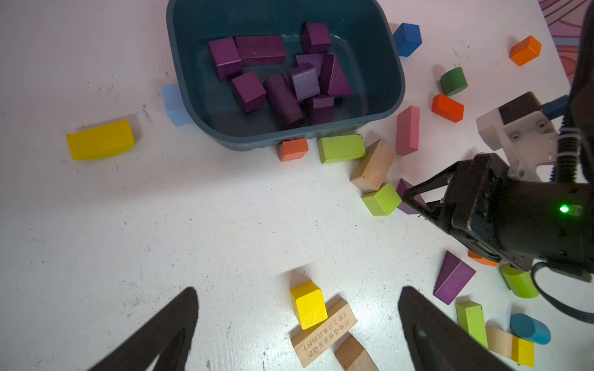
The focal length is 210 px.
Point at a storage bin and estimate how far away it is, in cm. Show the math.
Pixel: (193, 48)
Edges: (176, 75), (404, 75)
Span in the image = 404 - 176 = 228 px
Real span ≈ 24.2 cm
Distance = focal length × real span / span in the image = 210 × 24.2 / 228 = 22.3 cm
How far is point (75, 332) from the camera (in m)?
0.187
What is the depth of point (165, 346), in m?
0.073
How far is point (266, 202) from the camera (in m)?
0.247
